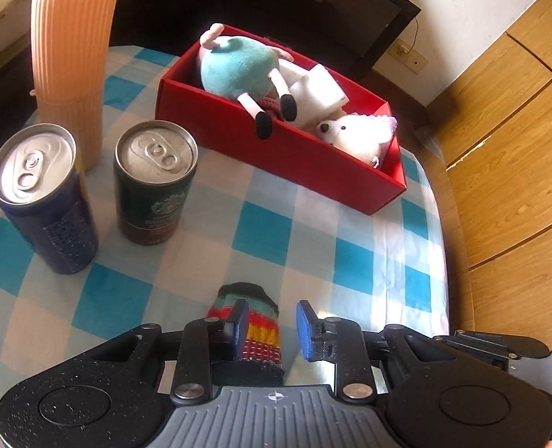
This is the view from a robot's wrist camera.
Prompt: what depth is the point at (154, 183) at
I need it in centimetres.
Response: 15.1 centimeters

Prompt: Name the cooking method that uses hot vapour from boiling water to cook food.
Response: Steaming

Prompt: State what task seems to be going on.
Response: Possibly picking up items from the table

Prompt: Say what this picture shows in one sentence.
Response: A black gripper is held over a checked tablecloth with drink cans, a banded dark object and a red box of soft toys on it.

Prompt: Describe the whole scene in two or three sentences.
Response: A table with a blue and white checked cloth holds two drink cans, a tall ribbed orange object and a red box filled with plush toys. Black gripper jaws reach in from the bottom of the view, near a dark item with red and yellow bands. Wooden panelling and a wall outlet are visible beyond the table.

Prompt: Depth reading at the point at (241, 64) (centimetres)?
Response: 21.8 centimeters

